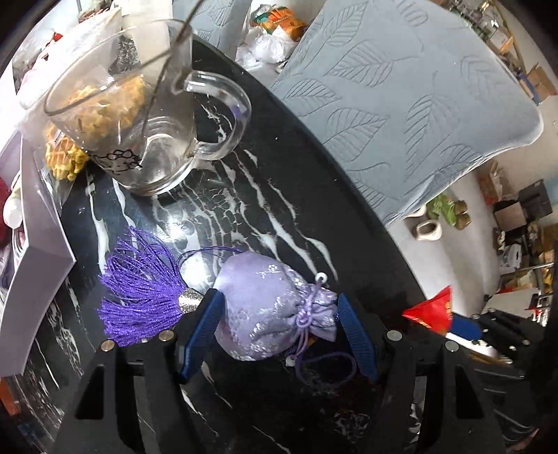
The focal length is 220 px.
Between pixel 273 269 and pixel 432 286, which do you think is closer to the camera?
pixel 273 269

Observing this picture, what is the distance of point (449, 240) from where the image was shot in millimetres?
1087

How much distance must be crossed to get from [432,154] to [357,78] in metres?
0.182

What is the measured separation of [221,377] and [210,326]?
6.3cm

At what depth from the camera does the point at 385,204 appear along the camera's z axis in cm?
35.2

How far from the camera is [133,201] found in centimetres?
14.2

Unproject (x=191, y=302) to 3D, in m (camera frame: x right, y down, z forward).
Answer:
(-0.054, 0.042, 0.124)

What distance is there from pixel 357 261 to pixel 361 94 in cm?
30.6

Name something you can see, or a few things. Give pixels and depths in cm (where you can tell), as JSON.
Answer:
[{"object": "glass mug", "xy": [140, 122]}, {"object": "lilac satin drawstring pouch", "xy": [258, 300], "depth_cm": 11.3}, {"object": "black marble table", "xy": [244, 196], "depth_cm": 15.8}, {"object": "open white box", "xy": [38, 251]}, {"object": "purple tassel", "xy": [140, 297], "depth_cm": 12.4}]

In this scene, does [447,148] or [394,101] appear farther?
[394,101]

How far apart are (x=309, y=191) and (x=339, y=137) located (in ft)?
0.834

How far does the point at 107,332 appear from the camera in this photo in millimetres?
113

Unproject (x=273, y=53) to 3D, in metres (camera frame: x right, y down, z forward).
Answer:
(-0.027, -1.295, 1.110)

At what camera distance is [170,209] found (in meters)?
0.146

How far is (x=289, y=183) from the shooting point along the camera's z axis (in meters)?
0.168

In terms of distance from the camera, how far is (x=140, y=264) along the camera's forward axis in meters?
0.131

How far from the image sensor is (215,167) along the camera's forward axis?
16.0 cm

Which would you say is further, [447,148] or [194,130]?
[447,148]
